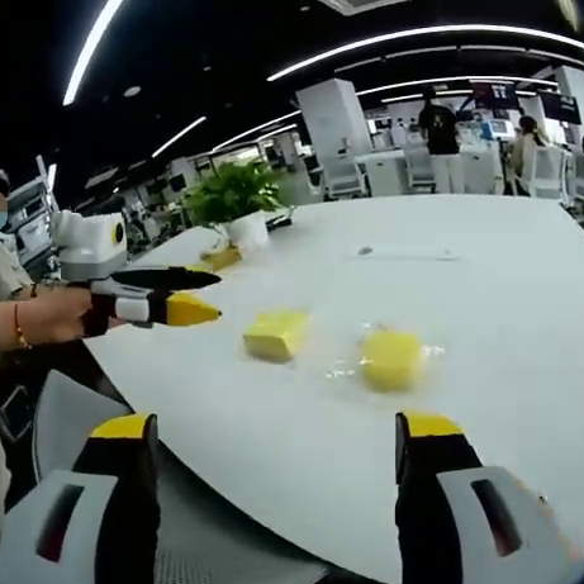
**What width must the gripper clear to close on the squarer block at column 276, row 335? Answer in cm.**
Just about 9.6 centimeters.

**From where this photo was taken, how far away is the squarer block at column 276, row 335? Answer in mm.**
402 millimeters.

